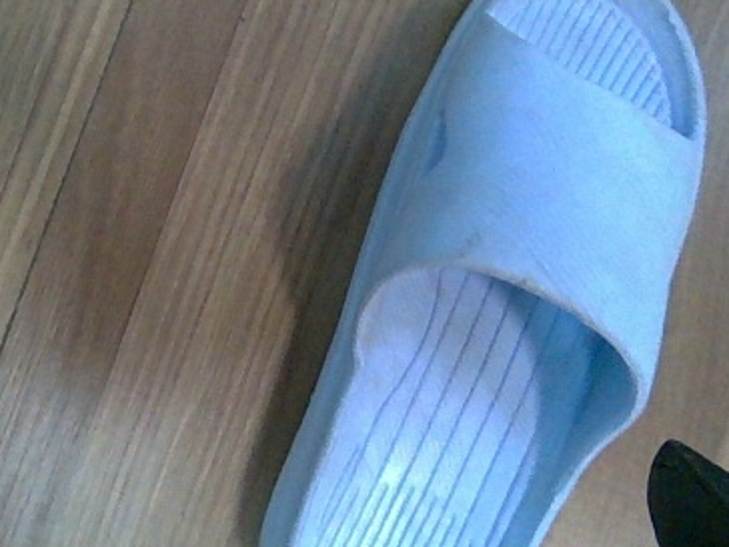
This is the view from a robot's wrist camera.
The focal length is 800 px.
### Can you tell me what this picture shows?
A light blue slide slipper lies on a brown wood-grain surface, with part of a dark object at the lower right edge.

### If I'm looking through this camera, how far away is the spot at (379, 207), in cm? A rough figure will do.
around 26 cm

### Say which is nearer to the lens: the slipper at (495, 313) or the spot at (623, 307).
the spot at (623, 307)

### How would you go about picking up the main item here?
Grip it gently by the strap's edge.

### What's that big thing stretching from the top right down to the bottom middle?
It is a light blue open-toed slipper.

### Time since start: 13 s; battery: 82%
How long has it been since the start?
13 seconds

